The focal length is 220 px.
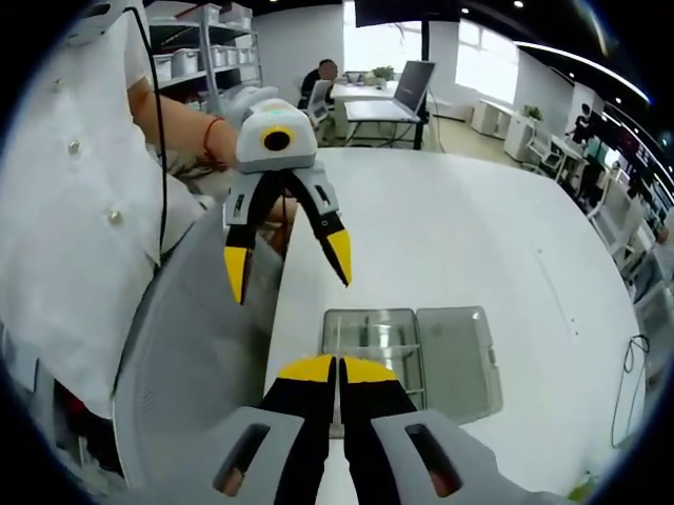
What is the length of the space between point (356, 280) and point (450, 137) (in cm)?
370.4

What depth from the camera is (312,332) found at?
1.001 feet

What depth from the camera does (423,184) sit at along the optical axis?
552 mm

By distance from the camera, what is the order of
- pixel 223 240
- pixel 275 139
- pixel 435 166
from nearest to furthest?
pixel 275 139 → pixel 223 240 → pixel 435 166

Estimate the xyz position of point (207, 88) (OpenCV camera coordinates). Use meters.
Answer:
(-1.179, -1.529, 1.319)

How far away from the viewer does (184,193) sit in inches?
9.42

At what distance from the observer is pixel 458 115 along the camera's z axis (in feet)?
11.769

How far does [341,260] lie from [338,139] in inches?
117.68

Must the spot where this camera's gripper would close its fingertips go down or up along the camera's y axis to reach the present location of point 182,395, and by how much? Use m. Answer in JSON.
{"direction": "down", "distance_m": 0.094}

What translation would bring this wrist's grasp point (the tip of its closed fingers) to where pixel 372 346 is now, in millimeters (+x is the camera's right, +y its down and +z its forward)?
(43, 61, 161)

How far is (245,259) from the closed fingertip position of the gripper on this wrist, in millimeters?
123

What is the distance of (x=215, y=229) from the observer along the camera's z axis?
273mm

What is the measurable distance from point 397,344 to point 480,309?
137 mm

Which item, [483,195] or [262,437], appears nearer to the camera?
[262,437]

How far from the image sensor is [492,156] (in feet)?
8.346

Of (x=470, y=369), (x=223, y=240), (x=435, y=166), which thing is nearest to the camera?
(x=470, y=369)

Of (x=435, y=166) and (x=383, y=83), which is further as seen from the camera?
(x=383, y=83)

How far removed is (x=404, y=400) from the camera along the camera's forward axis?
0.066 metres

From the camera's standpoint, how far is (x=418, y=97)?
0.615 m

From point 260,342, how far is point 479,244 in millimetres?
457

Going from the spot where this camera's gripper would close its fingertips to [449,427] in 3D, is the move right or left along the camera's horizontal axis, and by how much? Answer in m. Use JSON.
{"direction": "right", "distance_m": 0.029}

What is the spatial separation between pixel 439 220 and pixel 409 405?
46.0cm

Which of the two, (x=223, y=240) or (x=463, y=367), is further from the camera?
(x=223, y=240)

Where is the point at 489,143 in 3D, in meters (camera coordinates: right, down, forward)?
(2.728, -2.059, 2.955)

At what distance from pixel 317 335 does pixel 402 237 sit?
24.7 centimetres

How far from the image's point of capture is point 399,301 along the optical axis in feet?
1.092

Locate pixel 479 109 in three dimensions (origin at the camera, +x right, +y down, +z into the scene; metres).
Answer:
(2.826, -2.950, 3.043)
